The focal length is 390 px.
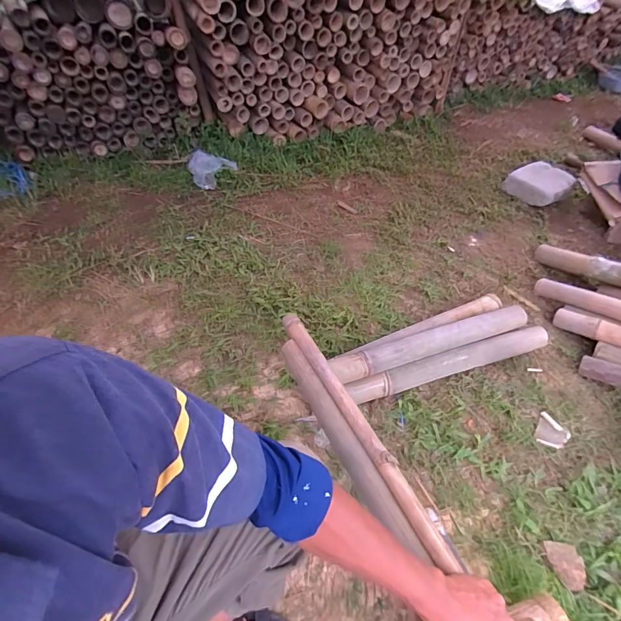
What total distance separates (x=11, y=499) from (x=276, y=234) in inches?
51.05

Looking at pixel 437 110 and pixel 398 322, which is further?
pixel 437 110

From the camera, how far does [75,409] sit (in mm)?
216

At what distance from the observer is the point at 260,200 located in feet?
5.072

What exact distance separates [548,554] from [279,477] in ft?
2.275

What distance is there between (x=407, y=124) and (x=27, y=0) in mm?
1693

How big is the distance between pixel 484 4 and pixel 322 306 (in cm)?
185.6

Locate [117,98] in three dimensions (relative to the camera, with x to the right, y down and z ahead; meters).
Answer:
(-0.790, -0.867, 1.603)

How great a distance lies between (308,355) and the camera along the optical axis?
2.518 feet

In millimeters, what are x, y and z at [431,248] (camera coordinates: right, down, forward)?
(437, -221, 1411)

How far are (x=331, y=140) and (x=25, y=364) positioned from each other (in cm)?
194.4

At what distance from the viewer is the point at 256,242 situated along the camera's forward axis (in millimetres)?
1391

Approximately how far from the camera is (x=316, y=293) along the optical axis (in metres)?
1.211

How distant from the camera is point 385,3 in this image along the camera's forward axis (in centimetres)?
171.0

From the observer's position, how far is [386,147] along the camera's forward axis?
1910mm

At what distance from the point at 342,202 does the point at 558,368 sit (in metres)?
0.949

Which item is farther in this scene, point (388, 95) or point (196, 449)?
point (388, 95)

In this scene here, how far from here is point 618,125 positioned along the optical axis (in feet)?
4.260

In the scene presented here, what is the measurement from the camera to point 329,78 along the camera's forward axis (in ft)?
6.053

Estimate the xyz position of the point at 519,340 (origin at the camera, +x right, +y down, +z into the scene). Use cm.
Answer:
(56.4, 8.2, 106.0)

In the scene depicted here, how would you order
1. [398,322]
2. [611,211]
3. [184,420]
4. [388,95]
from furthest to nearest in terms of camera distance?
[388,95] > [611,211] > [398,322] > [184,420]

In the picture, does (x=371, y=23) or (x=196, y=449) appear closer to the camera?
(x=196, y=449)

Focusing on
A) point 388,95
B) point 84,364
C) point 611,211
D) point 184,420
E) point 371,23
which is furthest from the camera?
point 388,95
